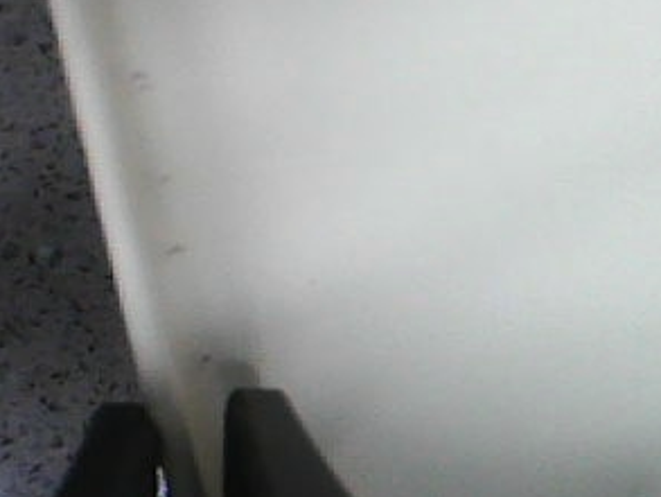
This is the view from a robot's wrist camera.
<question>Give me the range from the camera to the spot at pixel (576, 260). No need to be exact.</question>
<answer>0.14 m</answer>
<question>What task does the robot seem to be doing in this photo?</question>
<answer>Gripping a pale object's edge</answer>
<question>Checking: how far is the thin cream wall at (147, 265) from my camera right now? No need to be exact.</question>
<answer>0.12 m</answer>
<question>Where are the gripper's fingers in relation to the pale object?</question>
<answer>The dark fingers are on either side of the pale object's raised edge, though it isn't clear whether they are touching it.</answer>
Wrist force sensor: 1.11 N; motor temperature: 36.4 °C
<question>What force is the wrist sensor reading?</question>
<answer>The wrist force sensor reads 1.11 N.</answer>
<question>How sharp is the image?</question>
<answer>The image is soft and slightly blurry, with little fine detail.</answer>
